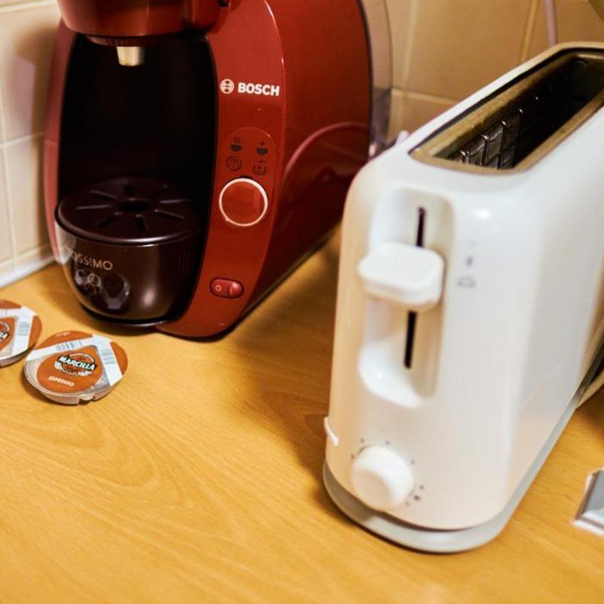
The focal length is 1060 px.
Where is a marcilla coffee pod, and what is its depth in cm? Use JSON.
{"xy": [75, 366], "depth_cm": 68.8}
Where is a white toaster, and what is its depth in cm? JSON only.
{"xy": [486, 289], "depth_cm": 49.7}
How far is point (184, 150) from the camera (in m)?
0.760
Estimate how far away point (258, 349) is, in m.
0.722
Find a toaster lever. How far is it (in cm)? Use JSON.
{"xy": [403, 275], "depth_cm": 49.1}
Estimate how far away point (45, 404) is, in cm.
67.5
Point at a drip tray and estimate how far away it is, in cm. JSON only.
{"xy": [131, 247], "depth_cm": 69.4}
